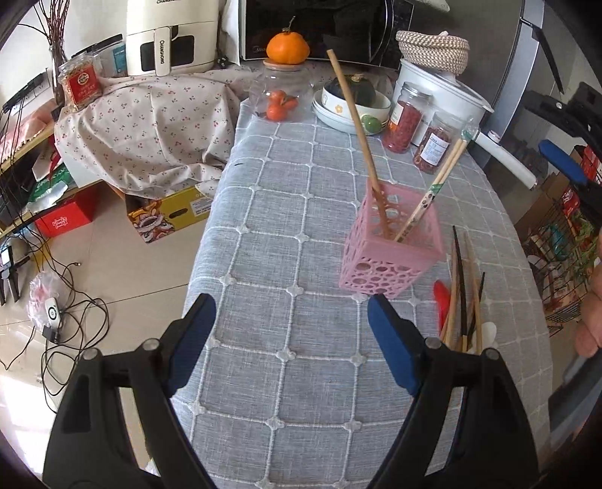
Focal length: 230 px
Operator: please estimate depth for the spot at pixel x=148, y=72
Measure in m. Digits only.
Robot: 0.35
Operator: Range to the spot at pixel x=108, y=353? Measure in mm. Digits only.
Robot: 402
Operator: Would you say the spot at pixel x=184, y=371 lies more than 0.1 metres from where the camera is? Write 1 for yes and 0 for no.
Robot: 0
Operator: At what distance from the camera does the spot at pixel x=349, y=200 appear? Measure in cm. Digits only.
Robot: 32
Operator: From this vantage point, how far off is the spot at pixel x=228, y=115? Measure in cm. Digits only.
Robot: 47
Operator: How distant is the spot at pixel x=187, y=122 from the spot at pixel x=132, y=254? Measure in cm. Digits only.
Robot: 42
